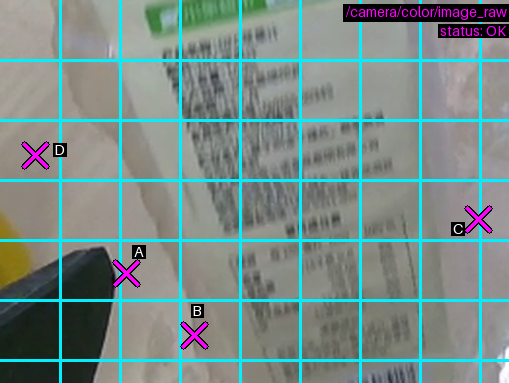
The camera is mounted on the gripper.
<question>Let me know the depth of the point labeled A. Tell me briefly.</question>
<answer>Estimated at 38.8 cm.</answer>
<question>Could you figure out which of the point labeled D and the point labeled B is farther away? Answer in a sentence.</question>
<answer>The point labeled D lies farther out.</answer>
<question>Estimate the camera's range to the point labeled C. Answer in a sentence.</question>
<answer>The depth is 34.1 cm.</answer>
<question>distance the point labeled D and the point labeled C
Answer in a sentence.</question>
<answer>It comes to 25.5 cm.</answer>
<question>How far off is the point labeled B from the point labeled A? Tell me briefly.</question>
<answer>Roughly 5.7 cm.</answer>
